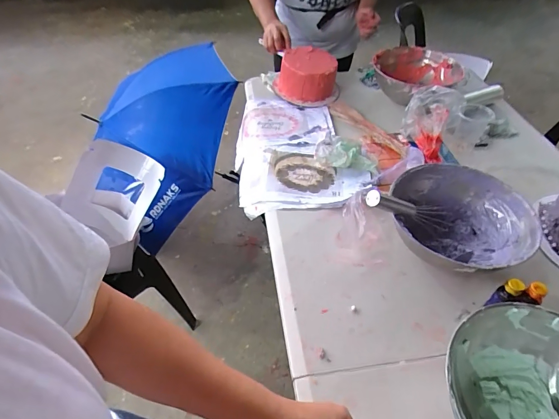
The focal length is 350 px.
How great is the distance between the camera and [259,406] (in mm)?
341

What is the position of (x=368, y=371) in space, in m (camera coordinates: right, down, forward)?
(0.131, 0.239, 0.520)

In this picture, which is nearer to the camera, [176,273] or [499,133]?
[499,133]

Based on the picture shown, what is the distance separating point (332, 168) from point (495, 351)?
46.6cm

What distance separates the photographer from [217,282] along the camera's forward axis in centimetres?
149.7

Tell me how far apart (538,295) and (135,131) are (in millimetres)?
1179

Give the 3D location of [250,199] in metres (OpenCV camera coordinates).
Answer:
(-0.062, -0.022, 0.766)

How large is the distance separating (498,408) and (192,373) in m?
0.412

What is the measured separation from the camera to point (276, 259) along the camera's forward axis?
66.4cm

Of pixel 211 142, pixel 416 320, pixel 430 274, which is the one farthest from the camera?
pixel 211 142

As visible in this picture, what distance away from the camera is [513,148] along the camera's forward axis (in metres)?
0.916

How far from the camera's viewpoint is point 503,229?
670 mm

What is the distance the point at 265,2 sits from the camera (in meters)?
1.265

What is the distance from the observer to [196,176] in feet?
3.773

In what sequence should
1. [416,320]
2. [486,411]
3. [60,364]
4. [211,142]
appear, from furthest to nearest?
1. [211,142]
2. [416,320]
3. [486,411]
4. [60,364]

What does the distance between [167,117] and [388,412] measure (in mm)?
1147

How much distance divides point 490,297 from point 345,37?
1.071 metres

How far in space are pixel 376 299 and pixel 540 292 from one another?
0.236 m

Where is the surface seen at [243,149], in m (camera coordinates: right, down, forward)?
(-0.093, -0.159, 0.930)

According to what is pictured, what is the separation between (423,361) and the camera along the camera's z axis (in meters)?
0.528

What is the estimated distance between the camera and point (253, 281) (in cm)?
147.8

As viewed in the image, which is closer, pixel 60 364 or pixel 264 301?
pixel 60 364

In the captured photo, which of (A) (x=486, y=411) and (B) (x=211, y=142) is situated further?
(B) (x=211, y=142)
